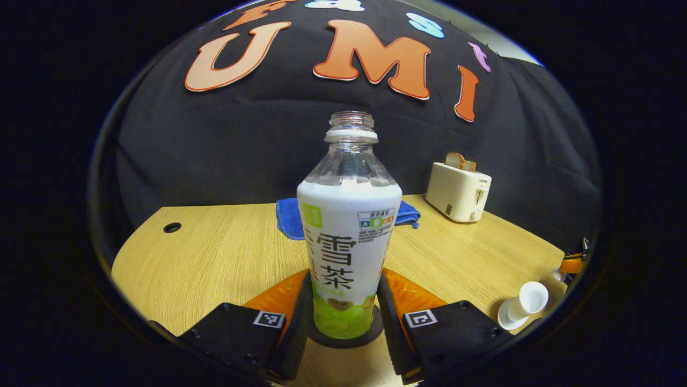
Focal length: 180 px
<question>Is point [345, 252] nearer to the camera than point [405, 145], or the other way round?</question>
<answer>point [345, 252]</answer>
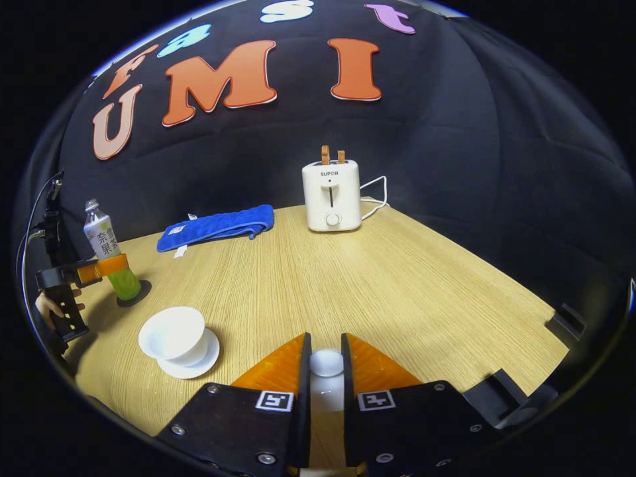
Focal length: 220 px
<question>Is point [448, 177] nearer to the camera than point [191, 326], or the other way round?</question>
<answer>point [191, 326]</answer>
